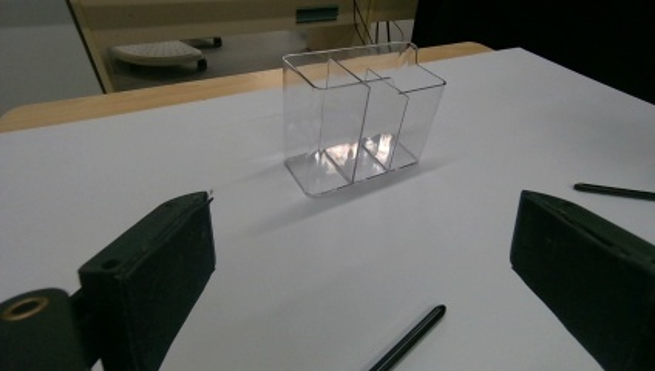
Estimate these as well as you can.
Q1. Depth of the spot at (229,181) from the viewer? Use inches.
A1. 11.6 in

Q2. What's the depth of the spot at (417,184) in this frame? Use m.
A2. 0.311 m

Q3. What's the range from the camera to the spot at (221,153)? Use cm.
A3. 32.3 cm

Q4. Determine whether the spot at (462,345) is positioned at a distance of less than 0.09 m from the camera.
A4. No

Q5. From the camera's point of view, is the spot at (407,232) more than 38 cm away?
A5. No

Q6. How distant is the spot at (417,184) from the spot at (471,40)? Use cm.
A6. 140.9 cm

